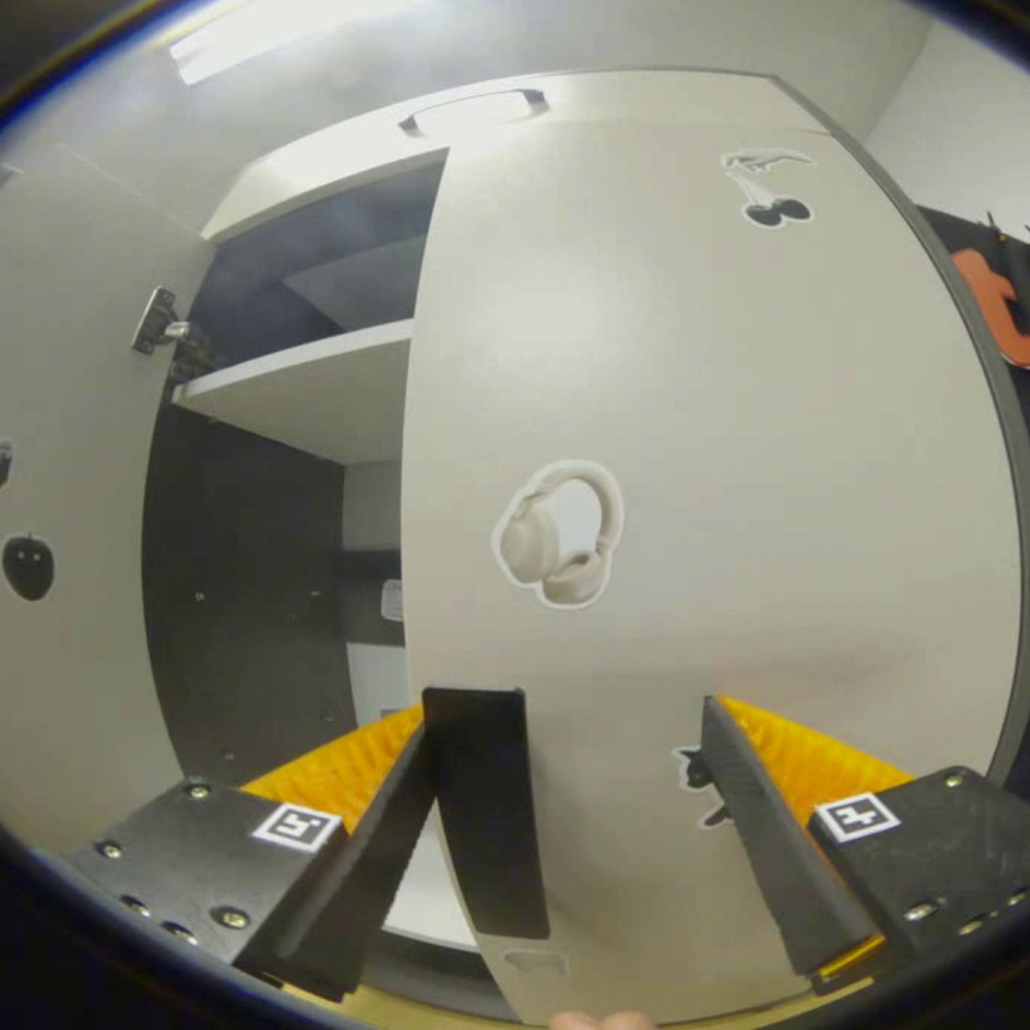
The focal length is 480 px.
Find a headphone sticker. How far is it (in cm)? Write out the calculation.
Pixel: (566, 579)
Endpoints: (514, 497), (614, 561)
Size in pixels = √((614 − 514)² + (561 − 497)²) = 119 px
True size ≈ 4.1 cm
Distance = focal length × true size / size in pixels = 480 × 4.1 / 119 = 16.5 cm
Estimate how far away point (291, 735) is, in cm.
35.2
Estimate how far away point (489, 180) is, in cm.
19.2
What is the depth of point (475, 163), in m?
0.197
